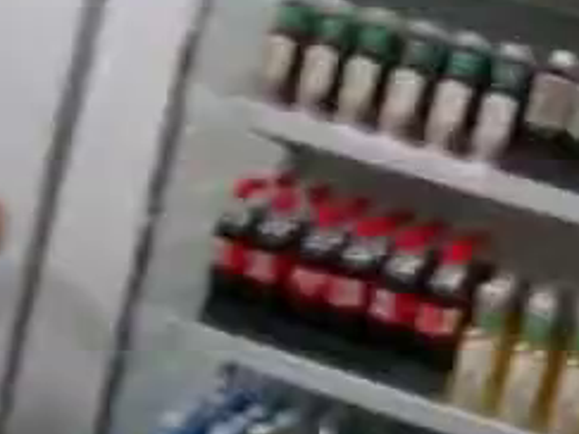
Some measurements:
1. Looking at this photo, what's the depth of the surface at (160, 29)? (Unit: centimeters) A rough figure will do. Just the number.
198
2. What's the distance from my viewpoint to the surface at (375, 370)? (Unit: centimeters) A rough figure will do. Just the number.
120
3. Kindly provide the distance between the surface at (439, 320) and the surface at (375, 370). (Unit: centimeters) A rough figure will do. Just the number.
13
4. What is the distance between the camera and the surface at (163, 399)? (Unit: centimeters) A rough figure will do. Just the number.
136
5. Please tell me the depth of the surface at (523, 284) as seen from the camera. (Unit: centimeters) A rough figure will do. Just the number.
121
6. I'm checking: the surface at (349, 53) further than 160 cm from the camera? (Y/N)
N
